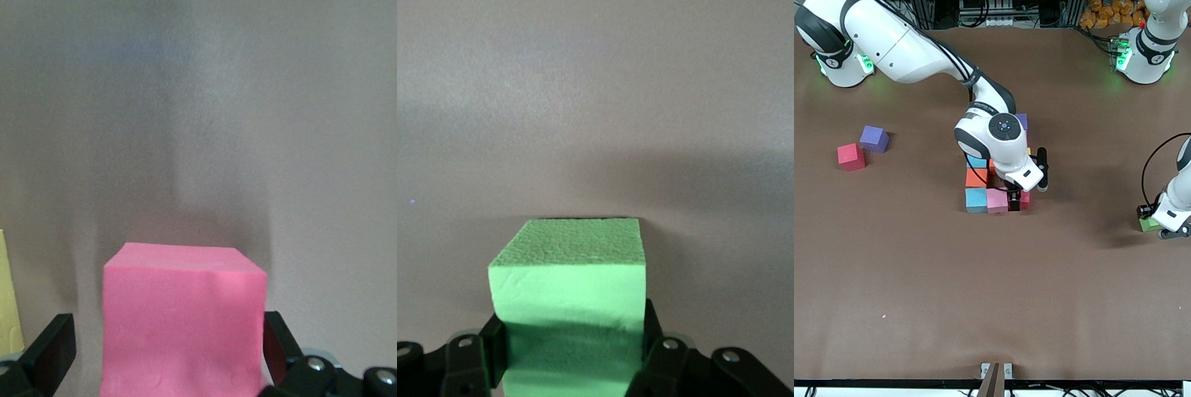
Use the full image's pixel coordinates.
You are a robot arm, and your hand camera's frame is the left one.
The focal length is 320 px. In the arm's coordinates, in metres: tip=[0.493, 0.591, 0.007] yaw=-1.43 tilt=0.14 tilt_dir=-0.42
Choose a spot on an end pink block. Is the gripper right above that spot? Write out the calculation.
End pink block: pixel (183, 328)
Where the gripper would land: (169, 316)
Offset right in the picture ≈ 0.004 m
Offset up in the picture ≈ 0.014 m, ignoring height (the point only appears below the landing spot because of the viewpoint)
Picture right, in the arm's axes = (cos(yaw), sin(yaw)) = (cos(-1.43), sin(-1.43)) = (0.140, -0.990)
Picture up, in the arm's axes = (-sin(yaw), cos(yaw)) = (0.990, 0.140)
Move = offset right × picture right + offset up × picture up = 0.004 × (0.140, -0.990) + 0.014 × (0.990, 0.140) = (0.014, -0.002) m
New position = tip + move = (0.493, 0.591) + (0.014, -0.002) = (0.507, 0.589) m
Distance to move = √(0.014² + (-0.002)²) = 0.014 m
Lined up (within 0.02 m)? 0.014 < 0.02, so yes
